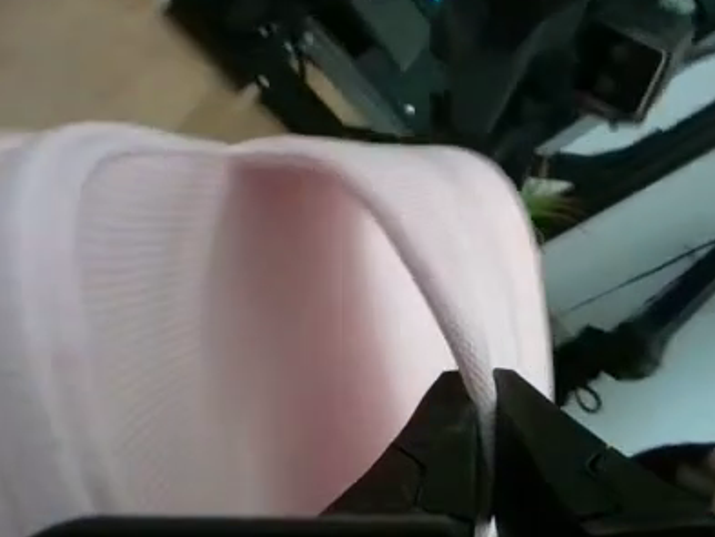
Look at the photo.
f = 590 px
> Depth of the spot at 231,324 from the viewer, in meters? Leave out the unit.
0.148
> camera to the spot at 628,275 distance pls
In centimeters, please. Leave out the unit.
305.0
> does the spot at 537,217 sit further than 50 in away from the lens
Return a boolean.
False
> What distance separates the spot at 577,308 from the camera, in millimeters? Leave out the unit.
3196
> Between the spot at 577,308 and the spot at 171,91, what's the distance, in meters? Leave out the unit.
3.061
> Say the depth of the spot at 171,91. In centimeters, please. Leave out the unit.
48.8
